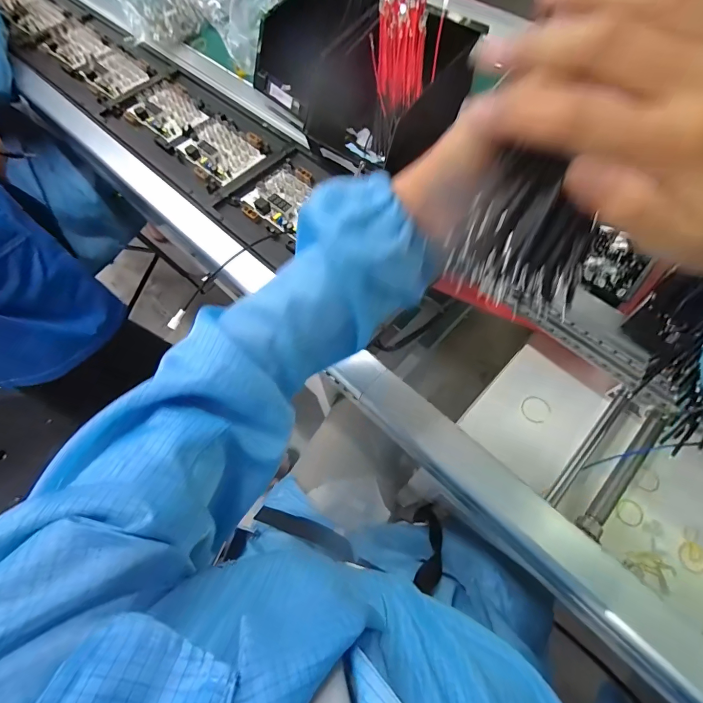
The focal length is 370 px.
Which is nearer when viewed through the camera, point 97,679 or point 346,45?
point 97,679

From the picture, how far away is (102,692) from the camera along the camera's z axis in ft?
0.445

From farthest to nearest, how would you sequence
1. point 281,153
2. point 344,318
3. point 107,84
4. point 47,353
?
point 107,84 > point 281,153 > point 47,353 > point 344,318

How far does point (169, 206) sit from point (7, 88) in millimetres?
473

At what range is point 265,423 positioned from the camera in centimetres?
27.1

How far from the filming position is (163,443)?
22.3 cm

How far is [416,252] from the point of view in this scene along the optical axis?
0.223 metres

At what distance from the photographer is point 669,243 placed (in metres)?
0.145

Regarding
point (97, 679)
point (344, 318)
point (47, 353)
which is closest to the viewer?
point (97, 679)

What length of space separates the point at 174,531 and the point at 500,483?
323mm

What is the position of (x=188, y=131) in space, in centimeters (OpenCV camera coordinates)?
(-28.8, -39.0, 65.5)

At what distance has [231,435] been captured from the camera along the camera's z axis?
258mm

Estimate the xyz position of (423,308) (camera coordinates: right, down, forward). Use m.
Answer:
(0.186, -0.112, 0.959)

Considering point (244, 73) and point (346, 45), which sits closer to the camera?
point (346, 45)

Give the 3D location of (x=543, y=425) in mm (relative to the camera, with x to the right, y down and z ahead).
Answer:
(270, 104, 521)

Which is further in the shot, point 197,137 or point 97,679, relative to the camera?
point 197,137

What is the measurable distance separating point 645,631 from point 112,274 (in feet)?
5.850

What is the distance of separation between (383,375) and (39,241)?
505 mm

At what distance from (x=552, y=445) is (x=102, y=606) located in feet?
1.701

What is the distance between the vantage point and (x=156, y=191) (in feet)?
3.856

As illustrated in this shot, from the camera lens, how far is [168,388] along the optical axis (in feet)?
0.782

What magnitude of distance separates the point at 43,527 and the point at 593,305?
1.781 feet

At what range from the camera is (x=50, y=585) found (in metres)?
0.158
